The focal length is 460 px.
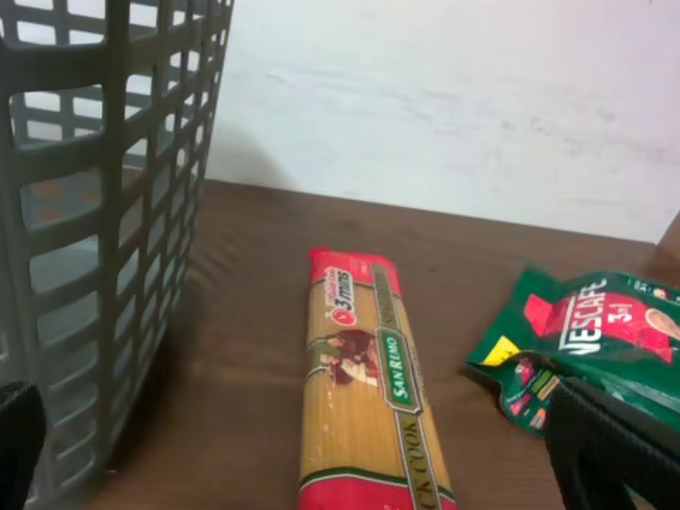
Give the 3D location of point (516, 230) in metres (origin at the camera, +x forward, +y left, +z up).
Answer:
(0.649, -0.239, 0.034)

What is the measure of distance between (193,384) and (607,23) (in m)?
0.587

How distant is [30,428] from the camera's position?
0.195ft

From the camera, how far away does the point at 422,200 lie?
64.7 centimetres

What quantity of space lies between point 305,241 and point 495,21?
0.332m

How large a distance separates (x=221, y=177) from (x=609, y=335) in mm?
470

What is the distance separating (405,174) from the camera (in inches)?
24.62

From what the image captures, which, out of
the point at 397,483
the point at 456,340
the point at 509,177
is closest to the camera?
the point at 397,483

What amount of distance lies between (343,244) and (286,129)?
17.6cm

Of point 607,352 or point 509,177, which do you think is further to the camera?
point 509,177

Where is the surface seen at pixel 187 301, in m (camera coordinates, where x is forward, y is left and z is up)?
(0.382, 0.130, -0.039)

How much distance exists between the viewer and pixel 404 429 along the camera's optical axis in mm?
277

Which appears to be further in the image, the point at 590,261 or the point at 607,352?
the point at 590,261

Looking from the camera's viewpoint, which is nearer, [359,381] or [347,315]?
[359,381]

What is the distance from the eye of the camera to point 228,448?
27.3 centimetres

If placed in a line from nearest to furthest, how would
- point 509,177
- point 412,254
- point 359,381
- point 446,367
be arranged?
point 359,381
point 446,367
point 412,254
point 509,177

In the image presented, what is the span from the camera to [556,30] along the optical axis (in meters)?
0.547

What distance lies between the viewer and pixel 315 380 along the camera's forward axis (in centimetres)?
29.9

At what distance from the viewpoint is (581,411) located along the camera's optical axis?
0.085 metres

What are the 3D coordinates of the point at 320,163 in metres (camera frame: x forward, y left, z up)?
(0.609, 0.027, 0.121)

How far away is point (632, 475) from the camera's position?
2.88 inches

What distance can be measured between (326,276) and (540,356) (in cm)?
17.2

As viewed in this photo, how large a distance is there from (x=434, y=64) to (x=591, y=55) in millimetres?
184
